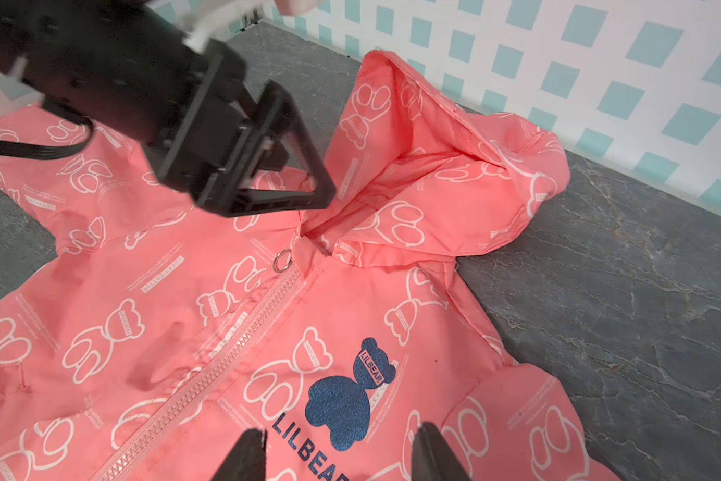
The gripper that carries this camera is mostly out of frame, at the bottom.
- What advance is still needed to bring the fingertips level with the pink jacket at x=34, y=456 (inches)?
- 3.5 inches more.
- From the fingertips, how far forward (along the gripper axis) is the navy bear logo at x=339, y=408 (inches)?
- Roughly 4.4 inches.
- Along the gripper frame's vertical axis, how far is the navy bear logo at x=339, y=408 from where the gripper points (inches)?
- Move the gripper 4.3 inches down.
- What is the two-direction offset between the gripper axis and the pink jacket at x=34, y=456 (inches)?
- It's 8.0 inches left and 5.0 inches down in the gripper's frame.
